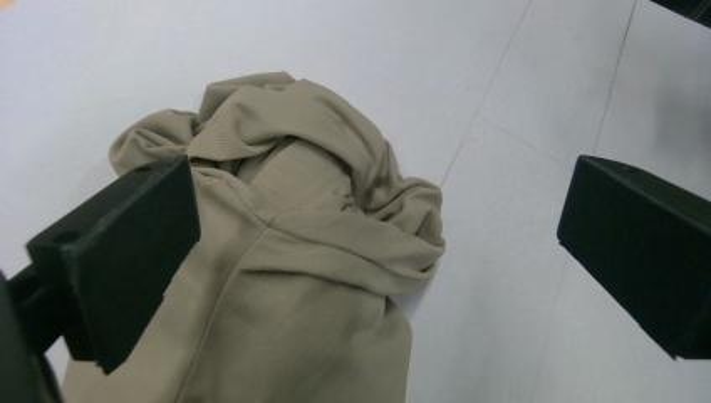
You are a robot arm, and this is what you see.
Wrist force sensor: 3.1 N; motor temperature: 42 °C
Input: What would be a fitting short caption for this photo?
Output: Robot gripper above rumpled khaki fabric
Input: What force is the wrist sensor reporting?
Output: 3.1 N
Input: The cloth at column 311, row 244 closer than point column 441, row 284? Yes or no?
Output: yes
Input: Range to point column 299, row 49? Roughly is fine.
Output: 26 cm or so.
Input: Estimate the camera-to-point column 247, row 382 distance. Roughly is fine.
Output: I'd estimate 12 cm.
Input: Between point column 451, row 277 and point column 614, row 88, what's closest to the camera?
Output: Point column 451, row 277 is nearer the lens.
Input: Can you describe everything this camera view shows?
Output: A crumpled khaki piece of fabric, with a visible seam, lies on a pale, smooth surface marked with thin lines. Two black gripper fingers reach in from the left and right sides of the view. A small dark object is partly visible in the top right corner.
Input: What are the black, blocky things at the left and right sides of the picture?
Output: Gripper fingers
